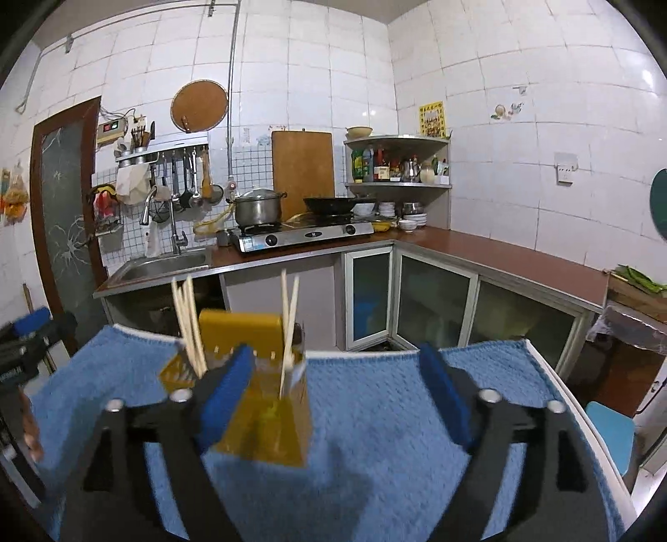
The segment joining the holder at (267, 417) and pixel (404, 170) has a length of 1.68 m.
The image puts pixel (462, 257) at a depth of 1.01 m.
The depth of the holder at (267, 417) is 0.21 m.
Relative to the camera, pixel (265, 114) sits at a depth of 1.38 m.
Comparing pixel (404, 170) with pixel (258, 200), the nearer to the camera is pixel (258, 200).
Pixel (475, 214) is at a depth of 1.45 m.
